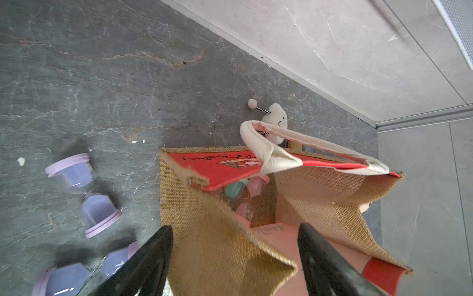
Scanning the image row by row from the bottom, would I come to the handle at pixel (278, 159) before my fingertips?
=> no
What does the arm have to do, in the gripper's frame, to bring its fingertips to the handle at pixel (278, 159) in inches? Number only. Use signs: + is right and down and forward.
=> (1.1, -1.1, 1.3)
